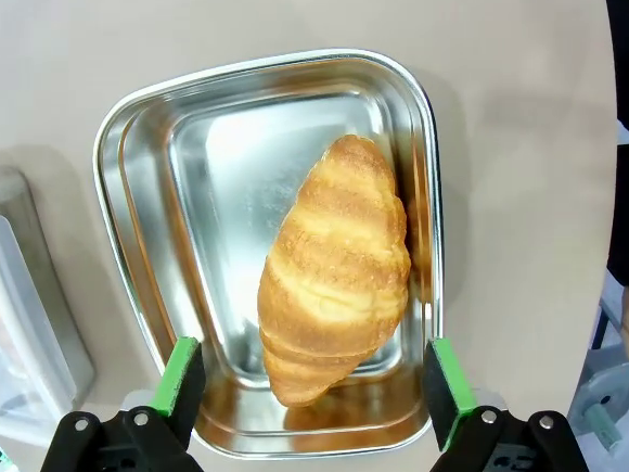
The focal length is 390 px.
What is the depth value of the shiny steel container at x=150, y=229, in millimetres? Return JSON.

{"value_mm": 165}

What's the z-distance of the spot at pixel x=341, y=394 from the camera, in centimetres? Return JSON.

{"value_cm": 21.2}

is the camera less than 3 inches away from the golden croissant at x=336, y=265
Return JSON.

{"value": false}

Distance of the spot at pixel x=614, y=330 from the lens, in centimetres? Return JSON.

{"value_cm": 106.2}

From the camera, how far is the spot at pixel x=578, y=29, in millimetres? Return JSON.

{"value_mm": 150}

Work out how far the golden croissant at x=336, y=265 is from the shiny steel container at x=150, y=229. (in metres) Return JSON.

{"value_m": 0.084}

